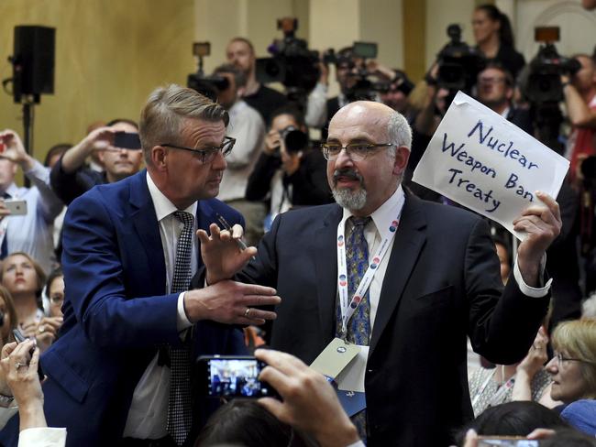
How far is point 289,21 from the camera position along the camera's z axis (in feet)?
29.2

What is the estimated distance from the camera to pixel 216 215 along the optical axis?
400 cm

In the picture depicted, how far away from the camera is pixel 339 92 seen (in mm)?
10562

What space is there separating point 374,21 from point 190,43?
173 centimetres

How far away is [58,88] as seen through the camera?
1086 cm

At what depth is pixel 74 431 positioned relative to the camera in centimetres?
372

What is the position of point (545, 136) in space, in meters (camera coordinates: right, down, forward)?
(1.52, -0.53, 7.79)

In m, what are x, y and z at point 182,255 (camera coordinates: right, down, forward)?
(-0.35, 0.10, 3.83)

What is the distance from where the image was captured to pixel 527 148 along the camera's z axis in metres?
3.76

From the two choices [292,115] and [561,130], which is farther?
[561,130]

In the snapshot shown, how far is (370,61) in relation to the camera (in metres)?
8.77

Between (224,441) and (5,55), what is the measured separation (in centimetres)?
790

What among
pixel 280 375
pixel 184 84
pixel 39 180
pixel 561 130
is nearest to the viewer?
pixel 280 375

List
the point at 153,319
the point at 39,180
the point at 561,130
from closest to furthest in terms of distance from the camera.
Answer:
the point at 153,319
the point at 39,180
the point at 561,130

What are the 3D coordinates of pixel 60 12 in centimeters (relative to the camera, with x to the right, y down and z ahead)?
(-204, -181, 1087)

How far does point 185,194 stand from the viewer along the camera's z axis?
150 inches

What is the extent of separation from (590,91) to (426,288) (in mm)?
4887

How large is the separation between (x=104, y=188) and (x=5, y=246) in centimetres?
401

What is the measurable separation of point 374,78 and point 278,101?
129cm

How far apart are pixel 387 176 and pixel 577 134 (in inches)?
168

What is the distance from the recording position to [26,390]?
357 cm

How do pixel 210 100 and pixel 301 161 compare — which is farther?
pixel 301 161

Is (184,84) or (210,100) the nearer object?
(210,100)
